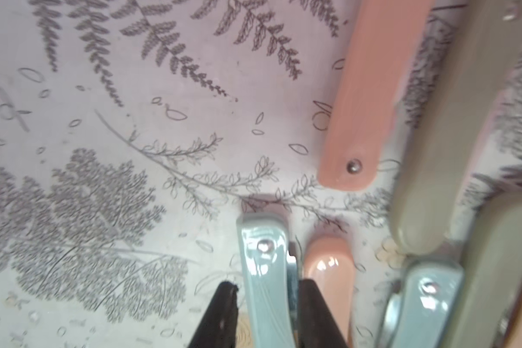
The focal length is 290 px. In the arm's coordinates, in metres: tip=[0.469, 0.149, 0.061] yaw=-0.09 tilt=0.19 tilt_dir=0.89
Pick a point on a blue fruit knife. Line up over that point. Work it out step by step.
Blue fruit knife: pixel (269, 322)
Spot straight below the gripper: (260, 256)
Gap right in the picture ~ 0.004 m
Gap up in the picture ~ -0.033 m
Picture right, in the arm's axes = (cos(yaw), sin(yaw)) = (cos(-0.09), sin(-0.09)) = (0.996, -0.090)
Picture up, in the arm's axes = (-sin(yaw), cos(yaw)) = (0.090, 0.996)
Move = gap right * picture right + gap up * picture up = 0.004 * (0.996, -0.090) + (-0.033) * (0.090, 0.996) = (0.001, -0.033) m
Target = tip + move = (0.469, 0.149) + (0.001, -0.033) = (0.470, 0.116) m
Distance to move = sqrt(0.001**2 + (-0.033)**2) = 0.033 m
Lined up to begin with (within 0.02 m)? 0.033 >= 0.02, so no
